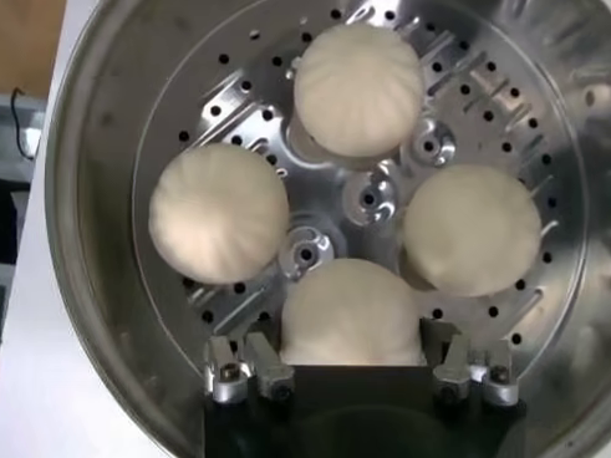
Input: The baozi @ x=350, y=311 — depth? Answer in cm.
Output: 22.2
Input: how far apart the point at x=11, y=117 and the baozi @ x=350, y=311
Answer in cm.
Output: 108.9
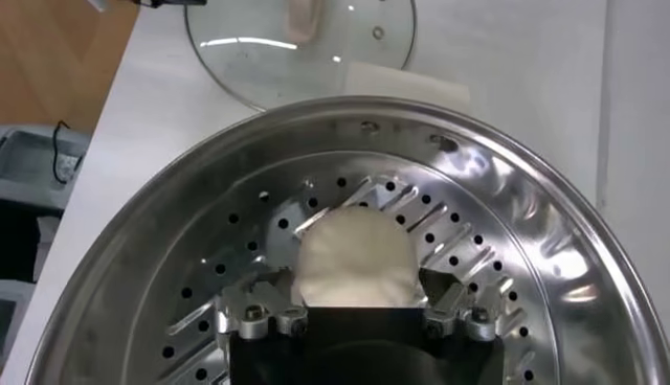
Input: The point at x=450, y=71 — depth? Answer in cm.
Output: 44.5
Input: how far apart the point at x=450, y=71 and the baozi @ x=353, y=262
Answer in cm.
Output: 32.7
